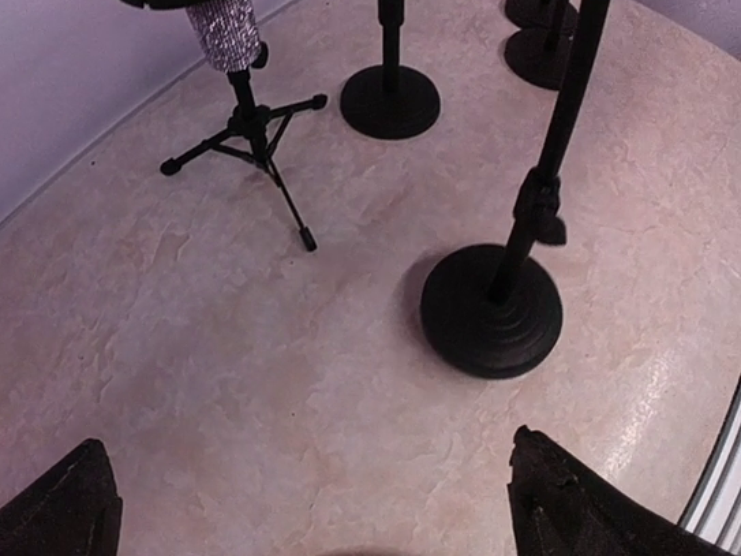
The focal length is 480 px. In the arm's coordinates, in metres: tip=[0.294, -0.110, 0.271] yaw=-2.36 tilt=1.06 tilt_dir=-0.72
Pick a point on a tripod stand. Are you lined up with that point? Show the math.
Tripod stand: at (251, 134)
Where the gripper would land if it went straight down: (354, 502)
Error right in the image ≈ -0.073 m
Error up in the image ≈ 0.303 m
Image right, in the arm's axes = (cos(yaw), sin(yaw)) = (cos(-2.36), sin(-2.36)) = (-0.710, -0.704)
Image up, in the arm's axes = (-sin(yaw), cos(yaw)) = (0.704, -0.710)
Move = error right * image right + error up * image up = -0.073 * (-0.710, -0.704) + 0.303 * (0.704, -0.710) = (0.265, -0.164) m
New position = tip + move = (0.294, -0.110) + (0.265, -0.164) = (0.559, -0.274) m
Length of the move = sqrt(0.265^2 + (-0.164)^2) = 0.312 m
Lined up (within 0.02 m)? 0.312 >= 0.02, so no
